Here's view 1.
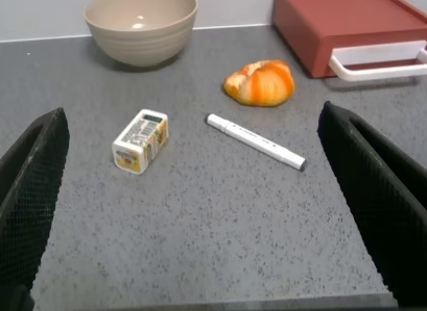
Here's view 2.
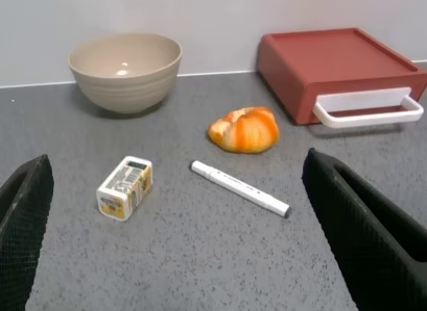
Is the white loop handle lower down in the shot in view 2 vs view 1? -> Yes.
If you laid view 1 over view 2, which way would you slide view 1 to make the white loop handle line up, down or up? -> Down.
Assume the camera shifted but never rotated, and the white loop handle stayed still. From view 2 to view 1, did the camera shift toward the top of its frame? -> No.
